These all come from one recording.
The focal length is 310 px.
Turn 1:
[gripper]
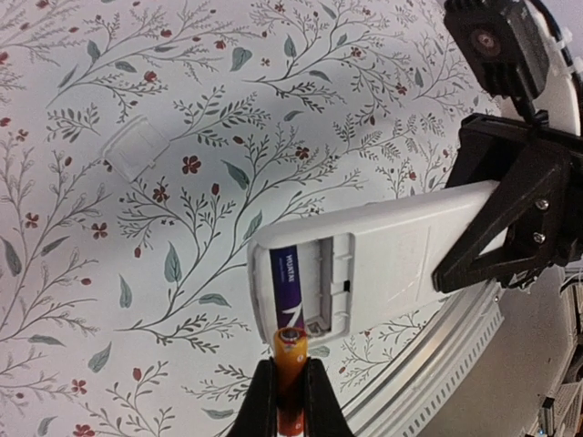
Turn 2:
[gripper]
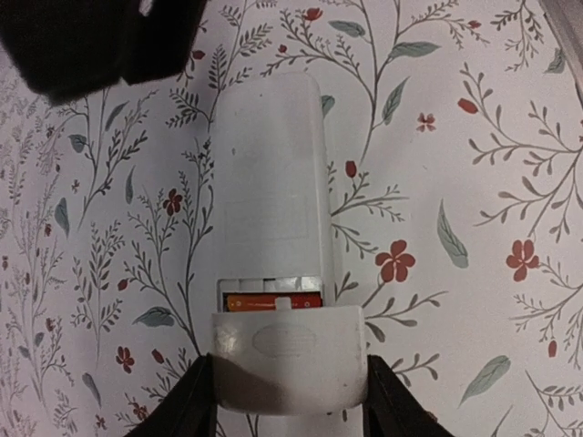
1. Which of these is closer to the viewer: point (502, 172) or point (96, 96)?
Point (502, 172).
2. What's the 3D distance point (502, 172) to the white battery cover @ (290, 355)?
0.125 m.
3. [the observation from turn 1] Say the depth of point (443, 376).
0.329 m.
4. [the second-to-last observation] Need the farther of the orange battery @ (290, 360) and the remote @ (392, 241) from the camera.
The remote.
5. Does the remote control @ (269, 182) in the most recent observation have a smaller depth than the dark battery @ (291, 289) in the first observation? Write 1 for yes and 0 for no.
0
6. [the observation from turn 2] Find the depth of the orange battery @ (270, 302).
0.128 m.
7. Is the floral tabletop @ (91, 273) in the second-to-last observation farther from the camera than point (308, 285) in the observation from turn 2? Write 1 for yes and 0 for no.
1
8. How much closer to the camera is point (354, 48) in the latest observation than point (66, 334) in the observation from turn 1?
0.035 m.
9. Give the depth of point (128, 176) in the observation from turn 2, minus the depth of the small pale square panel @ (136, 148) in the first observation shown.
-0.048 m.
